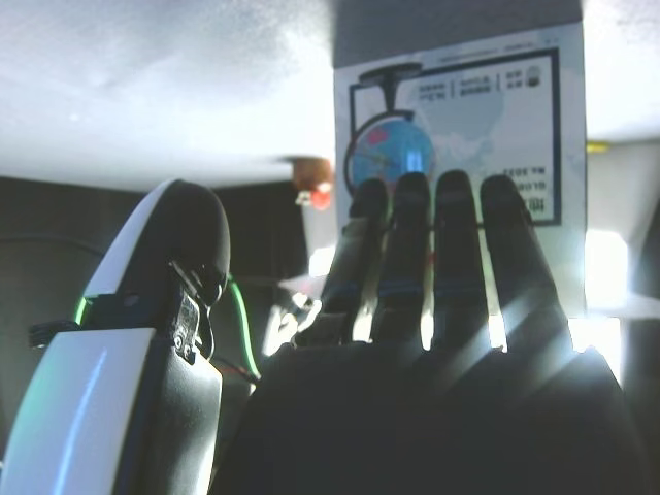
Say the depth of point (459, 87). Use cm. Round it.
20 cm.

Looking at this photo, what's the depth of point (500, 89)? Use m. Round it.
It's about 0.19 m away.

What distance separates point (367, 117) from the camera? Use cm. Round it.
About 22 cm.

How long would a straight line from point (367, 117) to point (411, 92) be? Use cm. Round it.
Somewhere around 3 cm.

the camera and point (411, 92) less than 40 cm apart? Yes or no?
yes

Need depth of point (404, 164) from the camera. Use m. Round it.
0.21 m or so.

